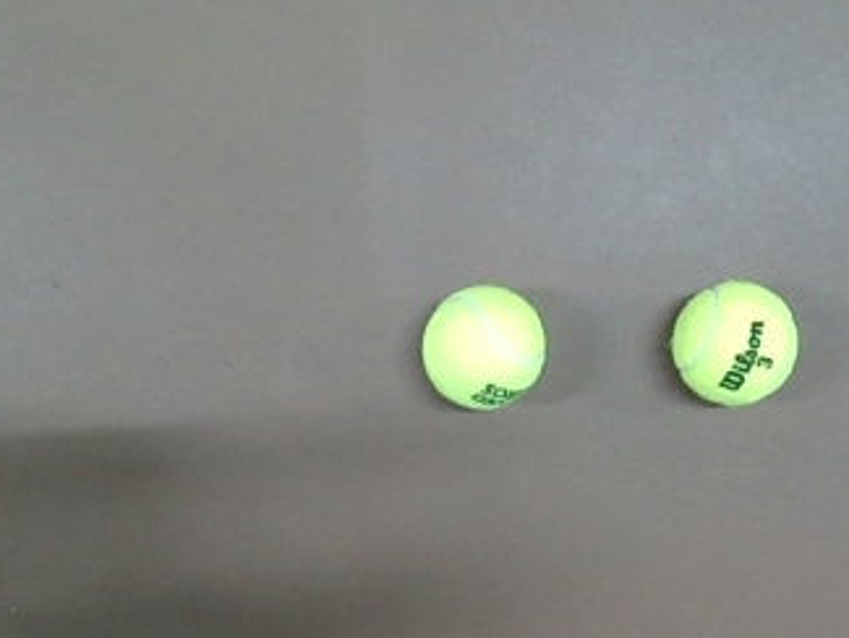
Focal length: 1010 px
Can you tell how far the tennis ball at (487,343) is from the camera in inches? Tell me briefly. I'd say 20.9 inches.
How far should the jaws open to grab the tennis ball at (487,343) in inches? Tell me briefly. Roughly 2.5 inches.
